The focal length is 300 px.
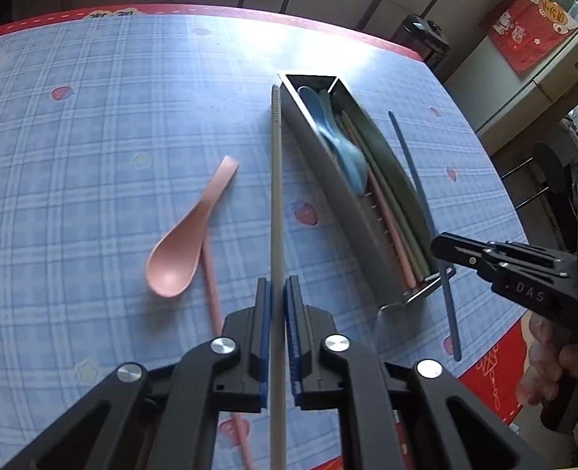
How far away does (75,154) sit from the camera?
224 mm

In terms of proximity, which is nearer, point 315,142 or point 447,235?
point 447,235

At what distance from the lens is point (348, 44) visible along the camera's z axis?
19.54 inches

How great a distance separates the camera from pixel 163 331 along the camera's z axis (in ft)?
0.676

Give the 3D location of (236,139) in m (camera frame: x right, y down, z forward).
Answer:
(-0.055, -0.100, 0.300)

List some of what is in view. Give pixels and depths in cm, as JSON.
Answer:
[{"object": "beige chopstick", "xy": [276, 214], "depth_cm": 14.3}]

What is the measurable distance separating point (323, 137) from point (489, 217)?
1.169 ft

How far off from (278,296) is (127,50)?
37.6cm

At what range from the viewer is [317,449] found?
0.209m

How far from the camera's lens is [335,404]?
71 millimetres

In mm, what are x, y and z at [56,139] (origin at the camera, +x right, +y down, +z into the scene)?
(-232, -91, 219)

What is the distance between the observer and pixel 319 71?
0.412 m

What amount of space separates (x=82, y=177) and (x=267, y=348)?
0.242 metres

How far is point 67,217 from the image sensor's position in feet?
0.669

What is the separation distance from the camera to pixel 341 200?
28.9 centimetres

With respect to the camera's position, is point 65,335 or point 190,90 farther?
point 190,90

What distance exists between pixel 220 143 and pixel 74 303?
8.17 inches

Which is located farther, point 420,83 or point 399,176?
point 420,83
